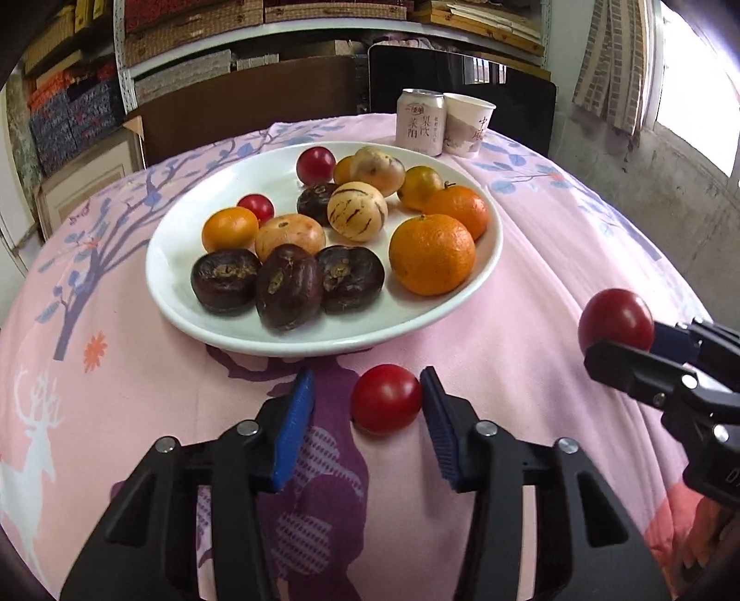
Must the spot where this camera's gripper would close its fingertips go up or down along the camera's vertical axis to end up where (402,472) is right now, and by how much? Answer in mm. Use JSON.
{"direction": "down", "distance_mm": 38}

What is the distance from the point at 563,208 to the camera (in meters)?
0.25

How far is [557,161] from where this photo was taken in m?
1.15

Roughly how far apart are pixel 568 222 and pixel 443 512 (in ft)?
0.92

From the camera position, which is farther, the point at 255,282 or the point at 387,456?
the point at 255,282

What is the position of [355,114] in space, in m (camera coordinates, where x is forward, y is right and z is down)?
(0.918, -0.040, -0.733)

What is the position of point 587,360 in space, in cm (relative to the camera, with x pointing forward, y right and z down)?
(8.9, 9.1, 2.3)

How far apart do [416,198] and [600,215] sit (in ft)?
0.81

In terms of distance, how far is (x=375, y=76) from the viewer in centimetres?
76.4

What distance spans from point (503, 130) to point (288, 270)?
4.412 feet

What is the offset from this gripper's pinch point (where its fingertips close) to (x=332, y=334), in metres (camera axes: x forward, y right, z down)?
(0.012, -0.016, -0.020)

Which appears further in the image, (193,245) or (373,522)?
(193,245)

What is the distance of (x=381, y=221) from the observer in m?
0.18

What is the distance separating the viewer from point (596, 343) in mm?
85

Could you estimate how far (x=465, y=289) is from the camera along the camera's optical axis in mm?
126

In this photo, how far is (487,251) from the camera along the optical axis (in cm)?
15.3

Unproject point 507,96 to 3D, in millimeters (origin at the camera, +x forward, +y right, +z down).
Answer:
(886, 625, -917)

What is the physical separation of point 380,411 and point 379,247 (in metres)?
0.12

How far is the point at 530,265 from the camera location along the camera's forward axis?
19.3cm

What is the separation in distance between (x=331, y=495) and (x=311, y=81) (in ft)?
3.71

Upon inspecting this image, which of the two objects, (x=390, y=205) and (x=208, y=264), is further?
(x=390, y=205)

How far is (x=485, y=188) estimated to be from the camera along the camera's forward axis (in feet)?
0.90

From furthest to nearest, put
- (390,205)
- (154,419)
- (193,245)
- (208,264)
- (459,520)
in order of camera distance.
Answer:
(390,205) → (193,245) → (208,264) → (154,419) → (459,520)

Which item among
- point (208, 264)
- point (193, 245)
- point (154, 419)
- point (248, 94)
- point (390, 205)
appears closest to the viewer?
point (154, 419)

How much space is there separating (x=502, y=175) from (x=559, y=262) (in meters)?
0.16

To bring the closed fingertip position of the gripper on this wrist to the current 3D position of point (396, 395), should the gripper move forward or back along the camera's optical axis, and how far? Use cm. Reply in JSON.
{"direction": "back", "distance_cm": 2.3}

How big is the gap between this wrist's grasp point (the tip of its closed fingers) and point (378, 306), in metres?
0.04
